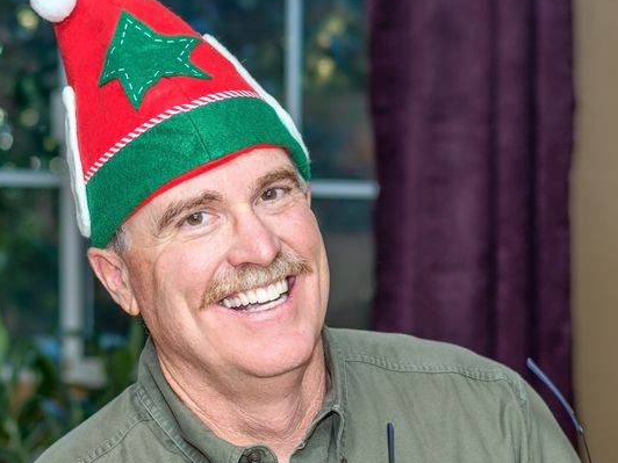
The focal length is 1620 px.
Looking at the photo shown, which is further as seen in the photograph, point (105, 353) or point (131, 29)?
point (105, 353)

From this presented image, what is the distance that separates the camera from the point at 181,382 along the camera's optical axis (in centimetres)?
156

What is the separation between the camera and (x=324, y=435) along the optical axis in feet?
5.11

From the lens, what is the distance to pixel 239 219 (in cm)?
152

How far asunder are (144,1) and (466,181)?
5.37ft

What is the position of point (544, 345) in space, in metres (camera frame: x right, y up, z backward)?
(0.46, -0.22, -3.14)

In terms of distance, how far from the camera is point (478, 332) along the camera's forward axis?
318 cm

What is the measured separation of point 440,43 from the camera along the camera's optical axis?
317 cm

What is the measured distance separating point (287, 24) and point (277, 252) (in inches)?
81.4

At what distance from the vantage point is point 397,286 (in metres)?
3.22

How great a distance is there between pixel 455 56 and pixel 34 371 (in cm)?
109

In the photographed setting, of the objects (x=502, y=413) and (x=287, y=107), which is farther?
(x=287, y=107)

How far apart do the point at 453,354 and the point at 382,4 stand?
161 cm

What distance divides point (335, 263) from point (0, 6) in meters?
0.95

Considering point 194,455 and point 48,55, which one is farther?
point 48,55

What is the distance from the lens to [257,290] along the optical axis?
4.91ft

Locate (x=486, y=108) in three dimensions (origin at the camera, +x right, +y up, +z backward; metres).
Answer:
(0.35, 0.24, -3.15)

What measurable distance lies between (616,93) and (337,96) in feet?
2.02

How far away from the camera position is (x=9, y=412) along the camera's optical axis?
3.35m

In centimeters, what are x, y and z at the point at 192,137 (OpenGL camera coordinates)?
(-11, 9, -150)

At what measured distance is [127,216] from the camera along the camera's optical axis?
1.54 metres
